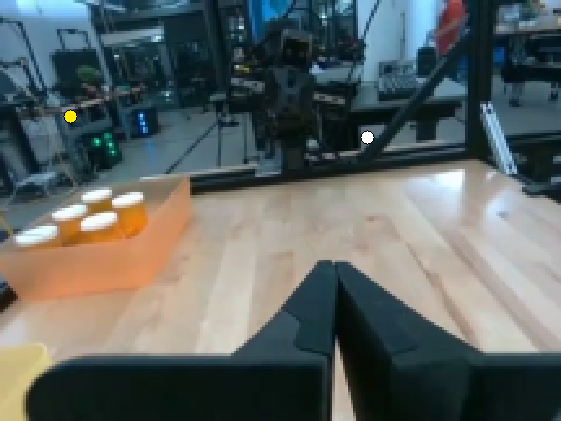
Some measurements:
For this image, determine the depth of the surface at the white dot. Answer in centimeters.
106.9
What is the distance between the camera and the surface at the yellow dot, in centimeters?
429.4
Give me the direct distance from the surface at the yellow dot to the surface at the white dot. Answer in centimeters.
420.2
